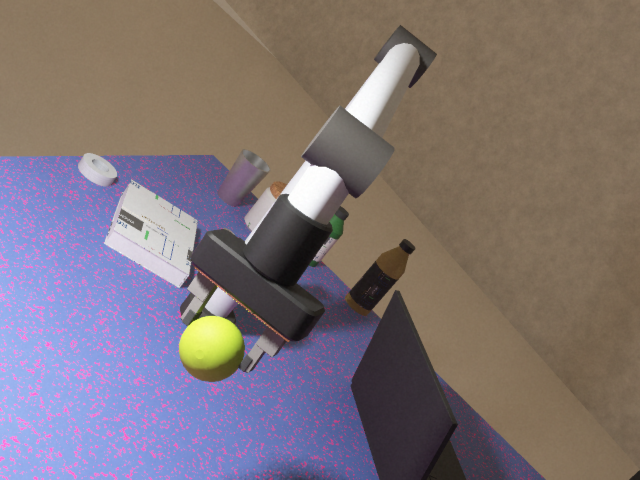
camera-to-book at pixel <153, 233> distance	1.42m
camera-to-pixel <63, 342> distance	1.11m
camera-to-cup at pixel <243, 177> distance	1.76m
camera-to-bottle at pixel <379, 278> distance	1.75m
camera-to-pixel <361, 407> distance	1.45m
camera-to-pixel <481, 3> distance	5.54m
pixel <372, 48> distance to camera	6.01m
pixel <610, 271> depth from viewpoint	4.81m
